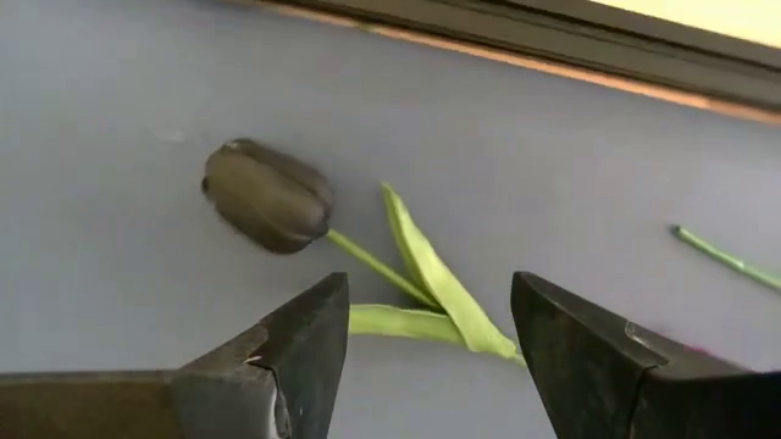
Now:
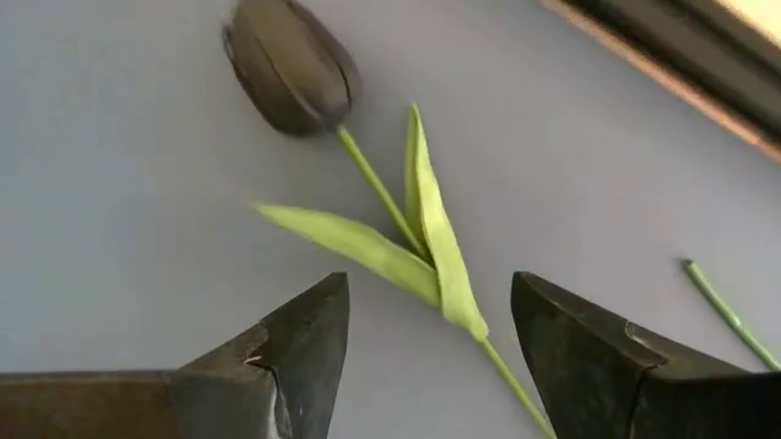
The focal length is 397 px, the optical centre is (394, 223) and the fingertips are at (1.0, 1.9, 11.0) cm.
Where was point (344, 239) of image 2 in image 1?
[362, 321]
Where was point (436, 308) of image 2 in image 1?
[460, 344]
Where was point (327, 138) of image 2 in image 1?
[319, 242]
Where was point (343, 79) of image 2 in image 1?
[315, 197]
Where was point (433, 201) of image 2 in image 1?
[430, 260]
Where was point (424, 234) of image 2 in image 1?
[428, 289]
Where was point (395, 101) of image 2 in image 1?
[368, 189]
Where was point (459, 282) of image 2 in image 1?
[475, 318]
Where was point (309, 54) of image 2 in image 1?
[280, 191]
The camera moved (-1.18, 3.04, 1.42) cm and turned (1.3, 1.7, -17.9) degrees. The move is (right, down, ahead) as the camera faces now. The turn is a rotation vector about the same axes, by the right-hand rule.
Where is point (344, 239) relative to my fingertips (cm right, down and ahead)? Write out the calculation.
Same point in image 1: (362, 321)
Lens distortion: small
Corrected for the turn = (362, 321) rotated by (-1.3, -1.7, 17.9) degrees = (320, 314)
Disparity in y = 314 - 239 = 75 px
Pixels from centre = 314 - 223 = 91 px
Depth = (focal length * move down - pixels from centre * move ahead) / disparity = (397 * 3.04 - 91 * 1.42) / 75 = (1206.88 - 129.22) / 75 = 1077.66 / 75 = 14.4 cm
Right of the camera = (x - centre x) * depth / focal length = (344 - 394) * 14.4 / 397 = -1.8 cm
Down from the camera = (y - centre y) * depth / focal length = (239 - 223) * 14.4 / 397 = 0.6 cm
Offset = (right, down, depth) - fingertips = (-1.8, 0.6, 14.4) - (1.0, 1.9, 11.0) = (-2.8, -1.3, 3.4) cm
Between the fingers? no
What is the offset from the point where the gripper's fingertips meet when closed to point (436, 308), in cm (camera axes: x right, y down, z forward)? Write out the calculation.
Same point in image 1: (460, 344)
Lens distortion: small
Corrected for the turn = (460, 344) rotated by (-1.3, -1.7, 17.9) degrees = (407, 366)
Disparity in y = 366 - 308 = 58 px
Pixels from centre = 366 - 223 = 143 px
Depth = (focal length * move down - pixels from centre * move ahead) / disparity = (397 * 3.04 - 143 * 1.42) / 58 = (1206.88 - 203.06) / 58 = 1003.82 / 58 = 17.3 cm
Right of the camera = (x - centre x) * depth / focal length = (436 - 394) * 17.3 / 397 = 1.8 cm
Down from the camera = (y - centre y) * depth / focal length = (308 - 223) * 17.3 / 397 = 3.7 cm
Offset = (right, down, depth) - fingertips = (1.8, 3.7, 17.3) - (1.0, 1.9, 11.0) = (0.8, 1.8, 6.3) cm
Between the fingers? no
